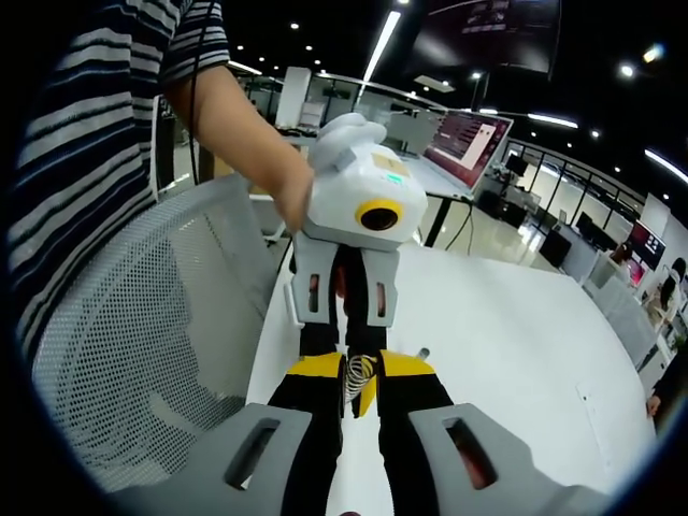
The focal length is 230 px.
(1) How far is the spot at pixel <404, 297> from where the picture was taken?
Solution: Depth: 0.384 meters.
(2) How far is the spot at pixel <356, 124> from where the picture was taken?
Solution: Depth: 0.127 meters.
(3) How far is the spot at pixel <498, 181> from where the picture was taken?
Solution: Depth: 4.177 meters.
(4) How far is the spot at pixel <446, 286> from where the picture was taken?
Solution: Depth: 0.438 meters.
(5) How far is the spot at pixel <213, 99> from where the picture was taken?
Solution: Depth: 0.174 meters.
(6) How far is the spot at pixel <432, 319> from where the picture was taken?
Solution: Depth: 0.351 meters.
